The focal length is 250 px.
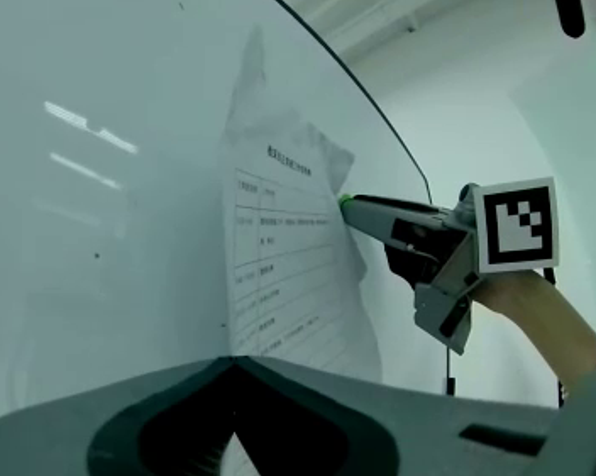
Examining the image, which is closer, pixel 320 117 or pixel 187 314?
pixel 187 314

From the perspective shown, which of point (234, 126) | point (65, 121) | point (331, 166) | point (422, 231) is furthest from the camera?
point (331, 166)

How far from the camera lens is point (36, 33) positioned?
82 mm

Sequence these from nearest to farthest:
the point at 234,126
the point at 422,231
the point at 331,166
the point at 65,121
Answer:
1. the point at 65,121
2. the point at 234,126
3. the point at 422,231
4. the point at 331,166

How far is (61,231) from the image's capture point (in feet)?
0.296

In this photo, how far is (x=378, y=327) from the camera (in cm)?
31.8

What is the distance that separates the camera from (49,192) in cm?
8.8

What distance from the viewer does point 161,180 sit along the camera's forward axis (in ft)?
0.459

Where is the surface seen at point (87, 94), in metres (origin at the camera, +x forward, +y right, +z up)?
(0.109, -0.124, 0.092)

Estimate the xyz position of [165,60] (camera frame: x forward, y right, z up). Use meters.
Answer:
(0.161, -0.098, 0.146)

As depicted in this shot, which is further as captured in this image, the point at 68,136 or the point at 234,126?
the point at 234,126

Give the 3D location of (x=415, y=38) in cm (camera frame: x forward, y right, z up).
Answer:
(183.9, 108.2, 163.4)

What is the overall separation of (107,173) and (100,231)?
0.114 ft

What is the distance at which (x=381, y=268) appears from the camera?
361 millimetres

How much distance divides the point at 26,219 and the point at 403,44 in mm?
2634

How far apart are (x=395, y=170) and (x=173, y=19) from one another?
0.505 meters

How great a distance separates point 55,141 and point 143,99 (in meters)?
0.070

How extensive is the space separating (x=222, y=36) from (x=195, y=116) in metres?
0.137

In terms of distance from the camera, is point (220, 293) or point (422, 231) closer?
point (220, 293)

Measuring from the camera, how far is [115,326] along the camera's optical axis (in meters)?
0.103

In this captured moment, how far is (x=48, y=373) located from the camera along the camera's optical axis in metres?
0.072

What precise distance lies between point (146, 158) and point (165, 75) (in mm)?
81

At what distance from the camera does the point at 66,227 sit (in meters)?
0.093
